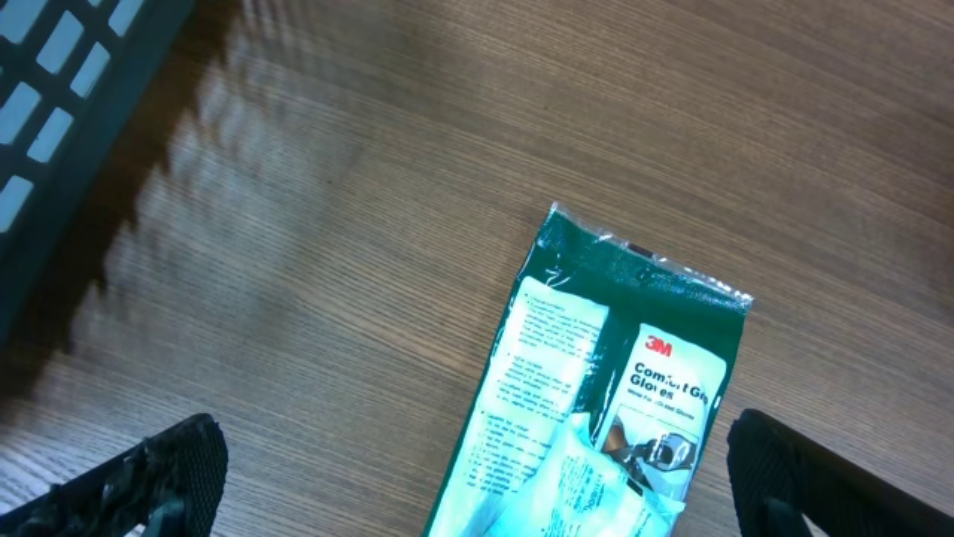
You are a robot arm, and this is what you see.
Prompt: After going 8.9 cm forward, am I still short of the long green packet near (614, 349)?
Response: Yes.

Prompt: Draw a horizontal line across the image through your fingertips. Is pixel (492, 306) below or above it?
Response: Above.

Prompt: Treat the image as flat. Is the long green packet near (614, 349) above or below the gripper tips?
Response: Above.

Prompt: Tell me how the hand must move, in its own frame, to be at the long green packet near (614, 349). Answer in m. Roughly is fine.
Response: Right: 0.08 m, down: 0.09 m, forward: 0.15 m.

